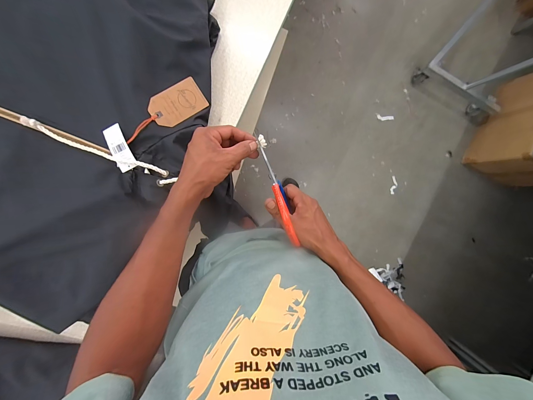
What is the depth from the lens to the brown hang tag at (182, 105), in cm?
41.6
